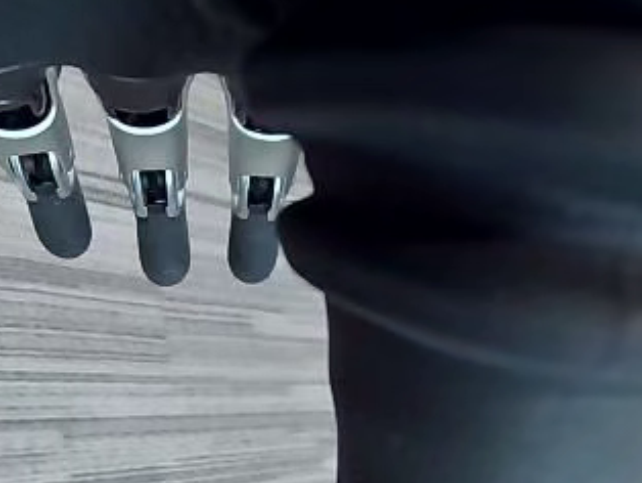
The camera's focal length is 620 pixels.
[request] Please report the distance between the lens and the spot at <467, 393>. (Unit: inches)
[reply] 2.6 inches
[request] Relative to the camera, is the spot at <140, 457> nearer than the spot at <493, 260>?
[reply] no
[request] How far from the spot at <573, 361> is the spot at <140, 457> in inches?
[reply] 26.8 inches
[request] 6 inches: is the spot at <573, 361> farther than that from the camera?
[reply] no
